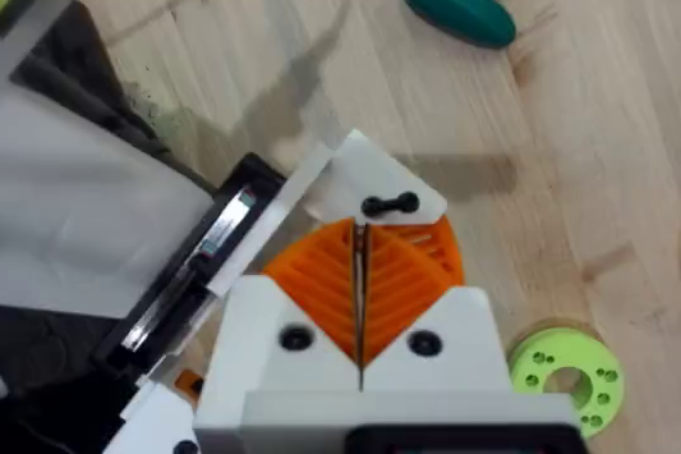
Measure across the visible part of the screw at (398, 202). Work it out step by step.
Actual size ≈ 2.3 cm
Opposite edges: (361, 208), (420, 200)
Size in pixels = √((420 − 361)² + (208 − 200)²) = 60 px
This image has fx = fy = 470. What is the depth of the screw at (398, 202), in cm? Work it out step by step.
Distance from the camera = focal length × actual size ÷ size in pixels = 470 × 2.3 ÷ 60 = 18.0 cm
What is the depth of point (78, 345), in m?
0.374
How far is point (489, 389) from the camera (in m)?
0.104
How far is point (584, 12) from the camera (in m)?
0.350
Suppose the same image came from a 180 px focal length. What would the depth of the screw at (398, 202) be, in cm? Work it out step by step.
Distance from the camera = focal length × actual size ÷ size in pixels = 180 × 2.3 ÷ 60 = 6.9 cm
